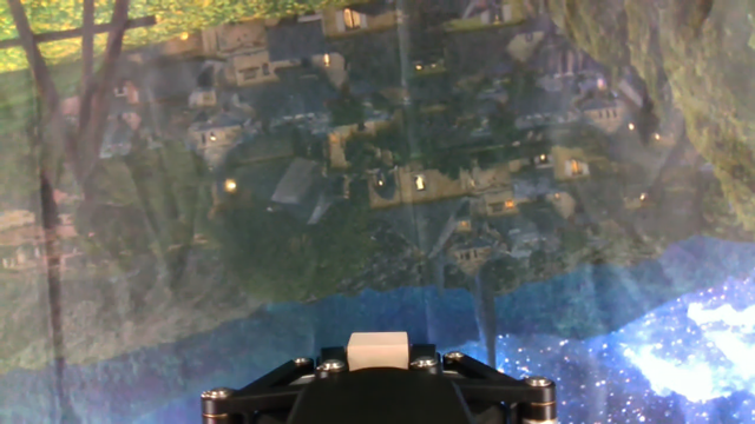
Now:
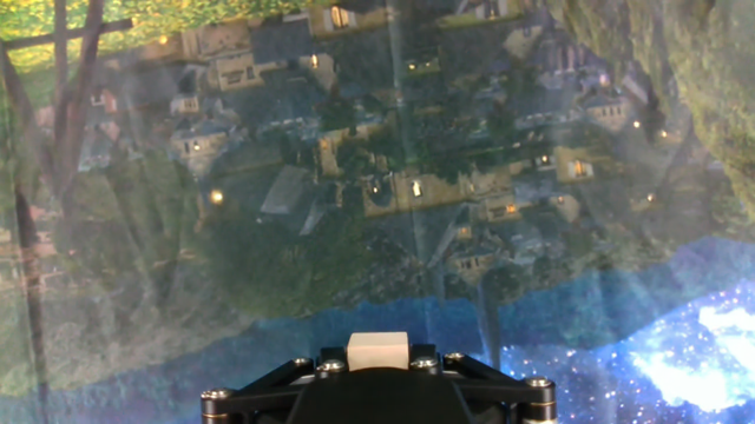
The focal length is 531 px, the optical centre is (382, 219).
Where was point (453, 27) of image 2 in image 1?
[459, 31]
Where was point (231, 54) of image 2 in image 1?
[248, 52]
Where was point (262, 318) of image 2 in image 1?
[269, 302]
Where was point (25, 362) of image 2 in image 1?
[43, 337]
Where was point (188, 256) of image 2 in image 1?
[201, 241]
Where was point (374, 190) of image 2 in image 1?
[379, 183]
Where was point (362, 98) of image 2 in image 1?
[371, 95]
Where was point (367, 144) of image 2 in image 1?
[374, 139]
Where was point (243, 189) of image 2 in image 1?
[255, 179]
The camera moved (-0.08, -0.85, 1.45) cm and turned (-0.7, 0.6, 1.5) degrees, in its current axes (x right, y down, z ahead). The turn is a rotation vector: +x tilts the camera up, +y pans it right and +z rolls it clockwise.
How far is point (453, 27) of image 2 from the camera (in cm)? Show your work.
Match in image 1: (459, 31)
Lens distortion: small
With the camera's turn undone = (459, 31) rotated by (0.7, -0.6, -1.5) degrees = (449, 22)
Shift in y = 22 - 27 = -5 px, too small to triangulate
Depth ≈ 28.1 cm
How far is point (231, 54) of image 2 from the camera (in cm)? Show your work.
Match in image 1: (248, 52)
Lens distortion: small
With the camera's turn undone = (248, 52) rotated by (0.7, -0.6, -1.5) degrees = (237, 48)
Shift in x = 237 - 231 = 6 px, too small to triangulate
Depth ≈ 28.5 cm
